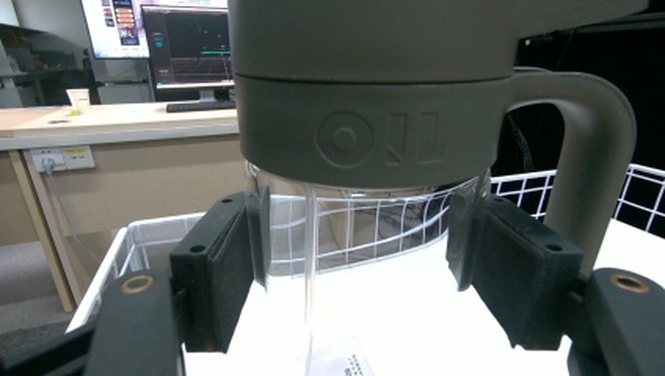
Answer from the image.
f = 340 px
Depth estimate for the jug seen at (369, 118), please. Use cm. Tell me briefly. 5.5 centimeters from the camera.
Depth estimate for the point at (215, 171), please. Use cm. Tell me briefly. 137.9 centimeters from the camera.
Depth estimate for the point at (573, 206), please. Use cm. Tell me briefly. 7.6 centimeters from the camera.
Depth estimate for the point at (555, 77), please. Use cm. Tell me briefly. 6.5 centimeters from the camera.
